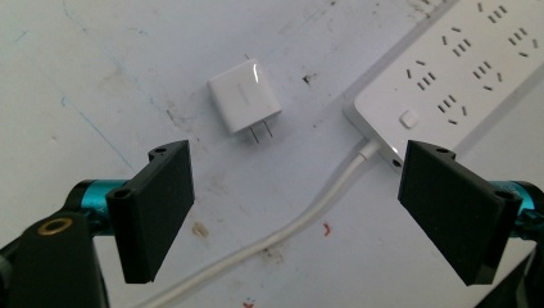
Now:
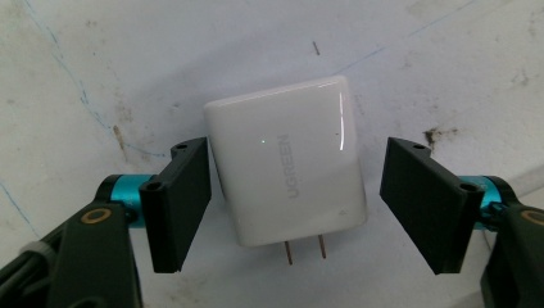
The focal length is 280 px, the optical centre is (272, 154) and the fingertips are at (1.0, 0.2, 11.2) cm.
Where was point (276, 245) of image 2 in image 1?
[247, 132]
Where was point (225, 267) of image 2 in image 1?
[230, 162]
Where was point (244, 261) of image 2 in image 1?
[237, 150]
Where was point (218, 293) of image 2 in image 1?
[230, 177]
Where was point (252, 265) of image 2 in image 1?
[242, 153]
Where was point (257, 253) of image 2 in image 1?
[240, 139]
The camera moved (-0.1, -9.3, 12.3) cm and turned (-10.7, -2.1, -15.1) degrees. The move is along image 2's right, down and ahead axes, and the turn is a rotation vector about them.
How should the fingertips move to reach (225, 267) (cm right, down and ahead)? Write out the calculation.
Match in image 1: (230, 162)
Lens distortion: small
Corrected for the turn = (230, 162) rotated by (10.7, 2.1, 15.1) degrees = (246, 100)
Disparity in y = 100 - 267 = -167 px
Pixels from centre = 100 - 154 = -54 px
Depth = (focal length × move down - pixels from centre × move ahead) / disparity = (280 × (-9.3) - (-54) × 12.3) / (-167) = (-2604 - (-664.2)) / (-167) = -1939.8 / (-167) = 11.6 cm
Right of the camera = (x - centre x) × depth / focal length = (225 - 272) × 11.6 / 280 = -1.9 cm
Down from the camera = (y - centre y) × depth / focal length = (267 - 154) × 11.6 / 280 = 4.7 cm
Offset = (right, down, depth) - fingertips = (-1.9, 4.7, 11.6) - (1.0, 0.2, 11.2) = (-2.9, 4.5, 0.4) cm
Is that point where the fingertips would close? no
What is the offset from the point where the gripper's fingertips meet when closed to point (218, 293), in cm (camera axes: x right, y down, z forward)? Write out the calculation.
Match in image 1: (230, 177)
Lens distortion: small
Corrected for the turn = (230, 177) rotated by (10.7, 2.1, 15.1) degrees = (242, 115)
Disparity in y = 115 - 293 = -178 px
Pixels from centre = 115 - 154 = -39 px
Depth = (focal length × move down - pixels from centre × move ahead) / disparity = (280 × (-9.3) - (-39) × 12.3) / (-178) = (-2604 - (-479.7)) / (-178) = -2124.3 / (-178) = 11.9 cm
Right of the camera = (x - centre x) × depth / focal length = (218 - 272) × 11.9 / 280 = -2.3 cm
Down from the camera = (y - centre y) × depth / focal length = (293 - 154) × 11.9 / 280 = 5.9 cm
Offset = (right, down, depth) - fingertips = (-2.3, 5.9, 11.9) - (1.0, 0.2, 11.2) = (-3.3, 5.7, 0.7) cm
Is that point where the fingertips would close? no
